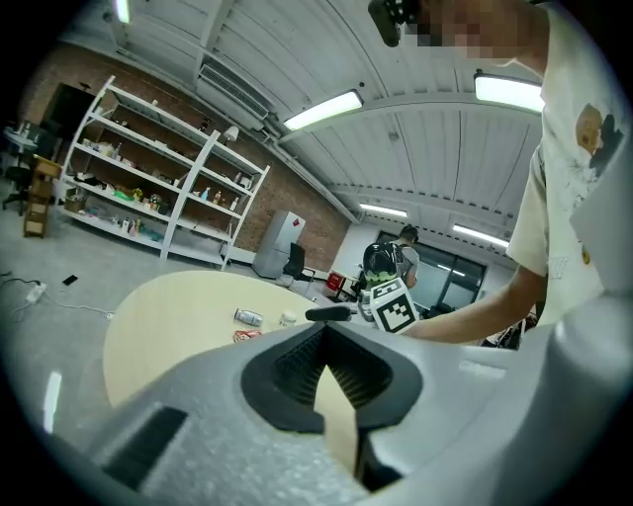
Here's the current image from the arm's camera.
What depth would a depth sensor at the camera report for the can at pixel <249, 317>?
1. 0.93 meters 2. 0.47 meters
2
What depth would a depth sensor at the camera report for the point at <232, 219>?
1. 2.74 meters 2. 0.68 meters 3. 1.36 meters 4. 0.34 meters
1
What depth would a depth sensor at the camera report for the point at <311, 237>?
1. 7.90 meters 2. 4.50 meters
2
What depth would a depth sensor at the camera report for the point at <316, 206>?
1. 4.26 meters 2. 8.19 meters
1
